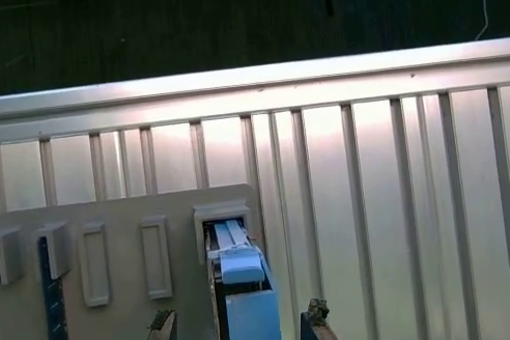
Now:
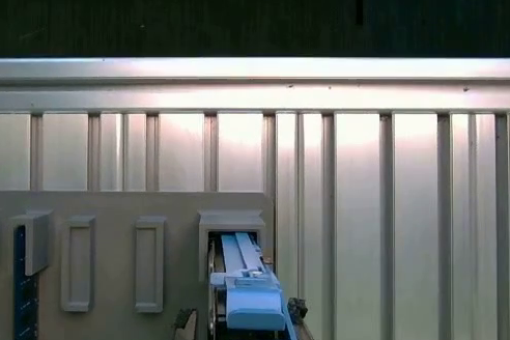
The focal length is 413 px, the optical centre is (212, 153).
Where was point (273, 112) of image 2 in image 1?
[248, 114]
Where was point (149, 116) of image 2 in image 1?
[142, 130]
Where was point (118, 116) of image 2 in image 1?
[115, 133]
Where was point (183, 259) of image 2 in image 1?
[186, 250]
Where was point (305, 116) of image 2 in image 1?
[276, 115]
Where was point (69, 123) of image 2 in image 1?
[74, 145]
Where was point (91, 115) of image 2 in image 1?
[92, 135]
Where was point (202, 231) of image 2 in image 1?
[197, 222]
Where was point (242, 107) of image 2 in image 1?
[221, 113]
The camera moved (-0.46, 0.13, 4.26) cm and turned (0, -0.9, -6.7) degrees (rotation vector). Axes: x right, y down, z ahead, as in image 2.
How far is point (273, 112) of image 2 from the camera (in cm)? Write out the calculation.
In image 1: (248, 114)
Lens distortion: small
Without the rotation = (248, 114) rotated by (0, 0.9, 6.7) degrees = (259, 119)
Shift in x = 259 − 273 = -14 px
Pixels from centre = 259 − 212 = 47 px
Depth = (focal length × move right − pixels from centre × move ahead) ÷ shift = (413 × (-0.46) − 47 × 4.26) ÷ (-14) = (-189.98 − 200.22) ÷ (-14) = -390.2 ÷ (-14) = 27.9 cm
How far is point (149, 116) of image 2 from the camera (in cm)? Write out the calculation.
In image 1: (142, 130)
Lens distortion: small
Without the rotation = (142, 130) rotated by (0, 0.9, 6.7) degrees = (152, 122)
Shift in y = 122 − 116 = 6 px, too small to triangulate
Depth by eye ≈ 28.1 cm
